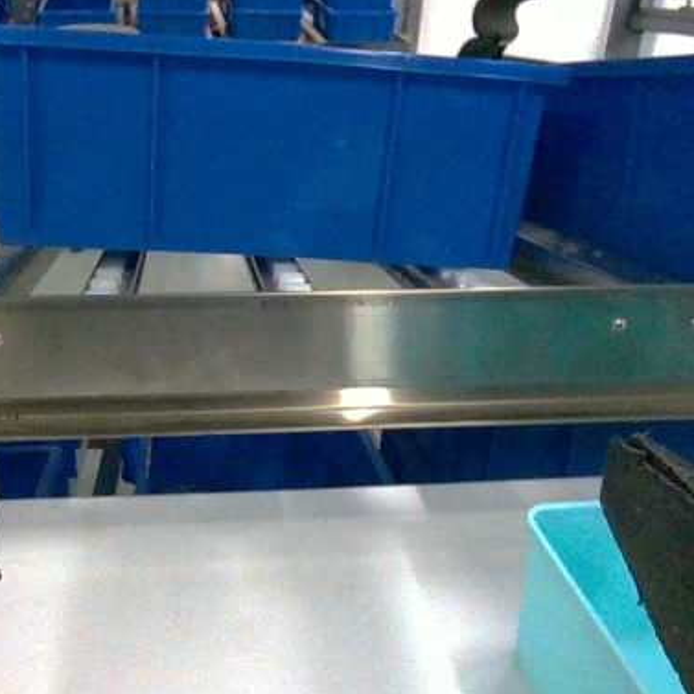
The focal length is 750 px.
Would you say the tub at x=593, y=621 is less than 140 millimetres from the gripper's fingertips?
No
